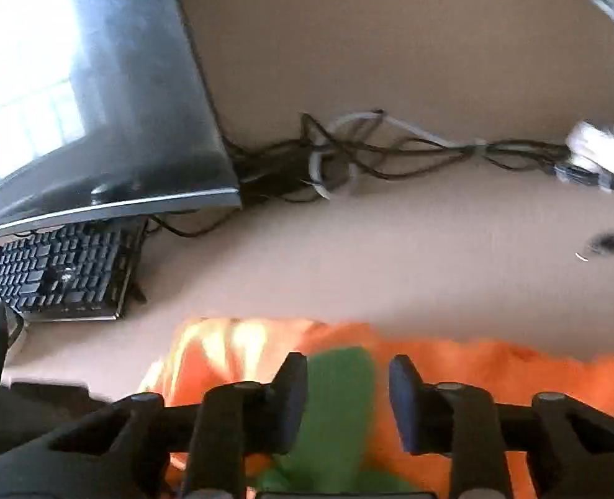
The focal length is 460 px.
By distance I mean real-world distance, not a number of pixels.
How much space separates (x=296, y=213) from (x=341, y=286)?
0.135 metres

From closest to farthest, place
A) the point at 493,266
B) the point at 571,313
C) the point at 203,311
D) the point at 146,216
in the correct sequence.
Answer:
1. the point at 571,313
2. the point at 493,266
3. the point at 203,311
4. the point at 146,216

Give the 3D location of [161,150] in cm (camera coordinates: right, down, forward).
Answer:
(-12.4, -8.3, 37.1)

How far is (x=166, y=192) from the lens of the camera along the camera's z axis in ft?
1.300

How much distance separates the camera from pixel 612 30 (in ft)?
1.092

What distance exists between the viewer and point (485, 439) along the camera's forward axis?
69 millimetres

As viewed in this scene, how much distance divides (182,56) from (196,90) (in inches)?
1.13

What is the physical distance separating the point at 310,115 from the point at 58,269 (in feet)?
1.124

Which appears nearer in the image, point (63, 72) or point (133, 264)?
point (63, 72)

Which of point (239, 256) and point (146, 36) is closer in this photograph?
point (146, 36)

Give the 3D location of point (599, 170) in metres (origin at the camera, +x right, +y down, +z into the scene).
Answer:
(0.260, -0.072, 0.348)

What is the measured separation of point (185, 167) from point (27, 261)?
313 mm

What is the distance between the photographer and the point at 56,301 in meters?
0.459

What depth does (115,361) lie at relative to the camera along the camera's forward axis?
386 millimetres

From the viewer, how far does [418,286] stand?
33.9 centimetres

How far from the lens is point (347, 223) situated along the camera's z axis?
1.427 ft

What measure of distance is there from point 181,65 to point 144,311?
237 millimetres

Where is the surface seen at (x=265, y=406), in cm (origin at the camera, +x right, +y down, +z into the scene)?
(-0.9, 3.3, 9.2)

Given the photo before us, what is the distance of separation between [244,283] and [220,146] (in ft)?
0.420

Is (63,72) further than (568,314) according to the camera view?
Yes

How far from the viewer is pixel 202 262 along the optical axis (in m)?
0.464

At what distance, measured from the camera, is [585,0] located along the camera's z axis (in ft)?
1.073

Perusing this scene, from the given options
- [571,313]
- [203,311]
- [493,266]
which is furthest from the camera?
[203,311]
